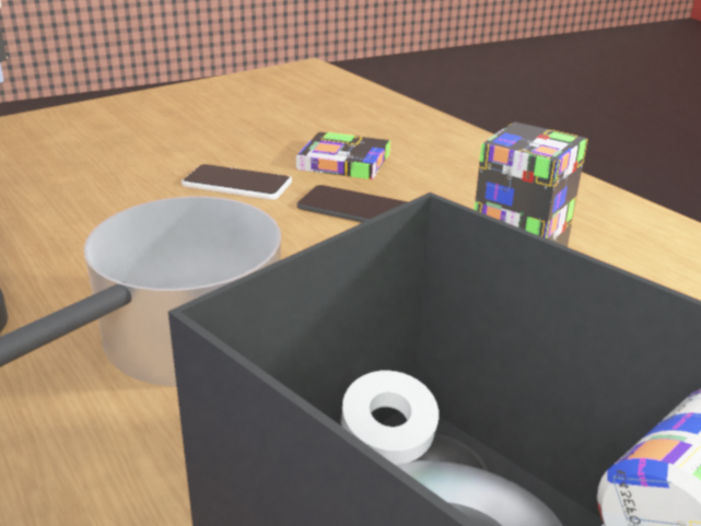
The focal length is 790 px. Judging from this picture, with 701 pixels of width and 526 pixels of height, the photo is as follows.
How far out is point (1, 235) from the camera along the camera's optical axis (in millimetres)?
1035

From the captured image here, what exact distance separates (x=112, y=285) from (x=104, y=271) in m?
0.126

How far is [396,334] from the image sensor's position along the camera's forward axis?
695mm

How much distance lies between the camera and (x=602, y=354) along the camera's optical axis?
0.589m

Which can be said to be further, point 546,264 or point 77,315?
point 77,315

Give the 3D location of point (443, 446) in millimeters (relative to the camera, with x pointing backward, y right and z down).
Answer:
(-678, 79, 156)

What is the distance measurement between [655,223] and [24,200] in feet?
2.927

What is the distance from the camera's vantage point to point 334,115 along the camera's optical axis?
1.455 m

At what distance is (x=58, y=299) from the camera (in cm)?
90.5

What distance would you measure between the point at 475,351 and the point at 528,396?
0.058 meters

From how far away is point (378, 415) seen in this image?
726 mm

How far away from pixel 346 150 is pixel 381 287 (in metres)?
0.627

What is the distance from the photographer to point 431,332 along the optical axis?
71.2 centimetres

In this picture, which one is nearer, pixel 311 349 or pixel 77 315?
pixel 311 349

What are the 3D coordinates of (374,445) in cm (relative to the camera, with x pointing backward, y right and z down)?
(-56.8, 1.7, 13.1)

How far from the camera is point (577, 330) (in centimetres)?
59.6

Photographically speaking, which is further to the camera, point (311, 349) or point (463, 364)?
point (463, 364)

